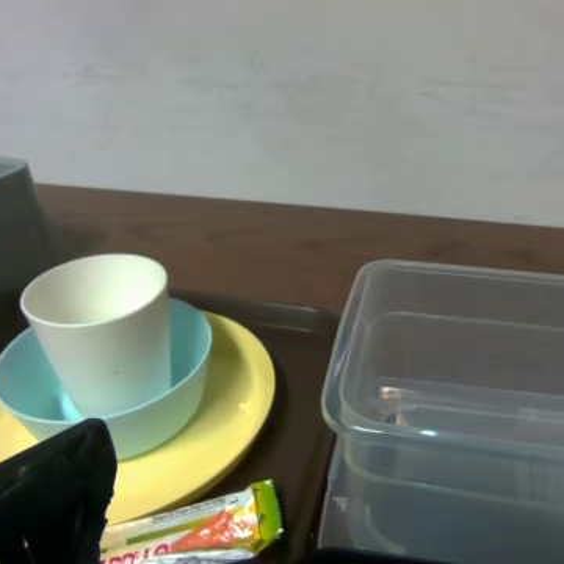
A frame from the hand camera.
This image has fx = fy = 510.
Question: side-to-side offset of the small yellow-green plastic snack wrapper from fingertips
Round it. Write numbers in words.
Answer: left: six centimetres

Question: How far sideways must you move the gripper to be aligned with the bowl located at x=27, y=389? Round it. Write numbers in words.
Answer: left: nineteen centimetres

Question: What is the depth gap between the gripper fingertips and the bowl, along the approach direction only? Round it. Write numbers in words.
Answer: sixteen centimetres

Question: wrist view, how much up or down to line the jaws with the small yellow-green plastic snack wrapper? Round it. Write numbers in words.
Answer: down: fourteen centimetres

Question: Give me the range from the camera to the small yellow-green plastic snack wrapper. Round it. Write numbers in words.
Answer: twenty-four centimetres

